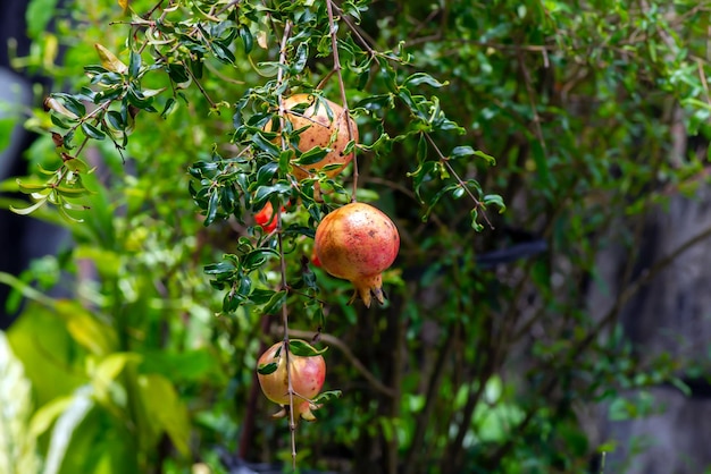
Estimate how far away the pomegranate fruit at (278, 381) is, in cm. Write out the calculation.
Edge pixels: (281, 341), (281, 417)
True size ≈ 6.7 cm
Apparent size = 417 - 341 = 76 px
Focal length ≈ 1690 px
Depth = focal length × true size / apparent size = 1690 × 6.7 / 76 = 149.0 cm
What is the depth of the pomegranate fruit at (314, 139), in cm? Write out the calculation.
Edge pixels: (303, 93), (303, 179)
True size ≈ 7.7 cm
Apparent size = 179 - 93 = 86 px
Depth = focal length × true size / apparent size = 1690 × 7.7 / 86 = 151.3 cm
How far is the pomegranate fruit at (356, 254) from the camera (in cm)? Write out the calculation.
Edge pixels: (367, 204), (367, 307)
True size ≈ 9.0 cm
Apparent size = 307 - 204 = 103 px
Depth = focal length × true size / apparent size = 1690 × 9.0 / 103 = 147.7 cm
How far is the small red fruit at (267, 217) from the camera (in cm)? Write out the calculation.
Edge pixels: (257, 211), (275, 229)
True size ≈ 2.4 cm
Apparent size = √((275 - 257)² + (229 - 211)²) = 25 px
Depth = focal length × true size / apparent size = 1690 × 2.4 / 25 = 162.2 cm
